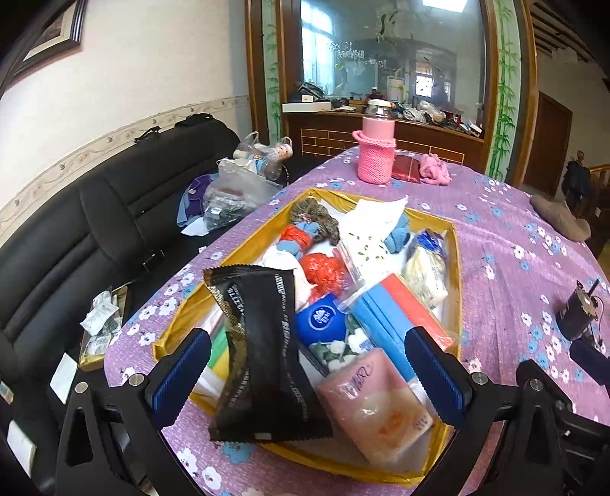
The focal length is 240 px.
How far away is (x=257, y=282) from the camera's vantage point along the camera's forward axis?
172 millimetres

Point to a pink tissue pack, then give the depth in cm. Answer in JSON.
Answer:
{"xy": [378, 405], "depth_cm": 13.5}

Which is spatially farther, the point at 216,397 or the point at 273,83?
the point at 273,83

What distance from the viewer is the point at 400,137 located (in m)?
1.05

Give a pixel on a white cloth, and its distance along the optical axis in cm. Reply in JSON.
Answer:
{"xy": [378, 218], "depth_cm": 29.0}

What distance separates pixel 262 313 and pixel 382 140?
0.44 meters

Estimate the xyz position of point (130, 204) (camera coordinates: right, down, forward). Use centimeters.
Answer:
(-75.8, -24.2, 77.7)

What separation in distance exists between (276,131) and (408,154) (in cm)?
111.7

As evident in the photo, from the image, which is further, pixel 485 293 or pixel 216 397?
pixel 485 293

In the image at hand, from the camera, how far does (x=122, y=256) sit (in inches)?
28.39

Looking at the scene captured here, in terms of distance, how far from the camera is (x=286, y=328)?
0.16 meters

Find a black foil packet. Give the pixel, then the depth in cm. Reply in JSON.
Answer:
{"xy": [263, 343], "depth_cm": 14.2}

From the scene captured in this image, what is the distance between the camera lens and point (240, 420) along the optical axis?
11.9cm

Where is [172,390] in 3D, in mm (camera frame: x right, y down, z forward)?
(-50, 47, 67)

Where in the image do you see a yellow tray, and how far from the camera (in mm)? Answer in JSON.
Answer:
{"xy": [452, 244], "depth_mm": 272}

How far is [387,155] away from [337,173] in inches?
5.18

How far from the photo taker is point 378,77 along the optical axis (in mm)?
1046

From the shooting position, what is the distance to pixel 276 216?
1.034 ft

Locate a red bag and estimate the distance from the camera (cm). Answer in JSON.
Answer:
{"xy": [322, 267], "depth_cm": 24.6}

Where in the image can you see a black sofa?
(76, 229)

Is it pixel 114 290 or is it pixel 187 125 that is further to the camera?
pixel 187 125

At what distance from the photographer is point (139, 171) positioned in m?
0.80

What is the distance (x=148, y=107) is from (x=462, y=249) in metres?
1.49
